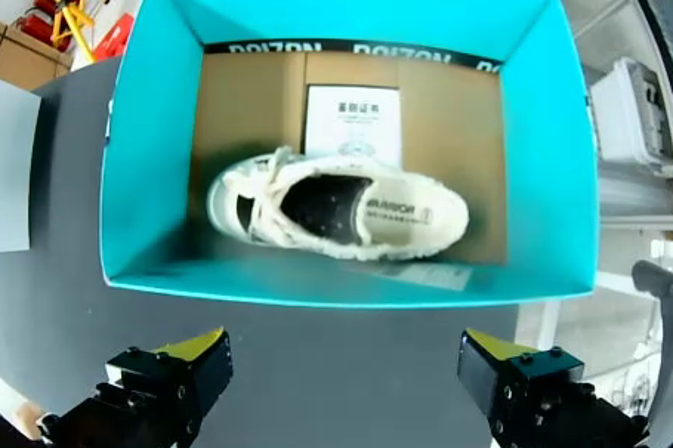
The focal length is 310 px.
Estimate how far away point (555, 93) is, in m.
0.235
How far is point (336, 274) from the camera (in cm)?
26.5
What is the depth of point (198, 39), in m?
0.299
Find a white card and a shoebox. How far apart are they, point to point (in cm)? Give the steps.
White card: pixel (351, 119), depth ≈ 34.6 cm
Shoebox: pixel (219, 71), depth ≈ 33.8 cm
Gap in the image plane ≈ 18.1 cm
Depth gap = 34.6 - 33.8 = 0.8 cm
Straight-line distance = √(gap in the image plane² + depth gap²) = √(18.1² + 0.8²) = 18.1 cm
